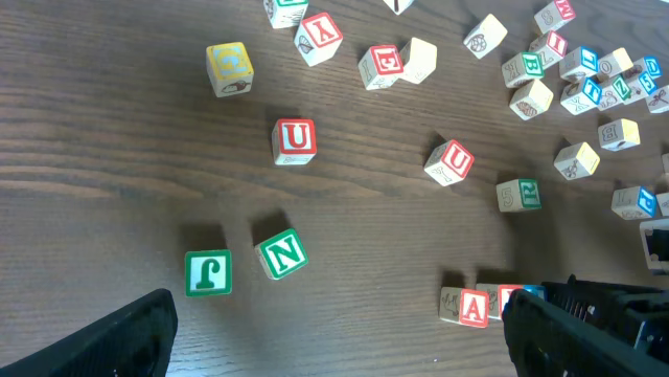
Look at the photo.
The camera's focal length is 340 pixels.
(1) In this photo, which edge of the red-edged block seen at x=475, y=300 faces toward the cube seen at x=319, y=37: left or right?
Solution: Left.
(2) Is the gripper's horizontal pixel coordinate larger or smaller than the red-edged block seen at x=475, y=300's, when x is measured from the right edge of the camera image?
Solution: Larger.
